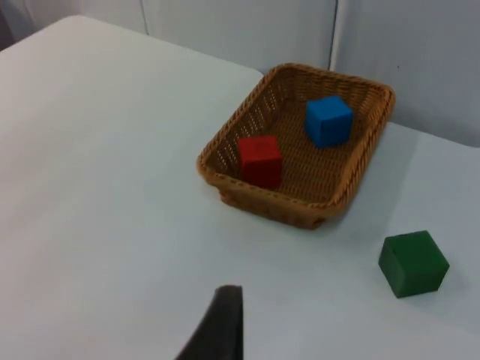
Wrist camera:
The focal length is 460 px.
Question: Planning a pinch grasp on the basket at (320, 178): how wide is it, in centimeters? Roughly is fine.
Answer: 20 centimeters

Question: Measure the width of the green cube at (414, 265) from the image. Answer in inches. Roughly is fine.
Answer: 3 inches

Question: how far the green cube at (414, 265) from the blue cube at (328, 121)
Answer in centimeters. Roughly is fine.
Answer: 24 centimeters

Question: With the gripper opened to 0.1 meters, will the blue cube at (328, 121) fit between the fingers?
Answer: yes

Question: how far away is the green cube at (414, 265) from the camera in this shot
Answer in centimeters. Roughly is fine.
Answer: 48 centimeters

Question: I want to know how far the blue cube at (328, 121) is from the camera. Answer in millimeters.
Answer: 634 millimeters

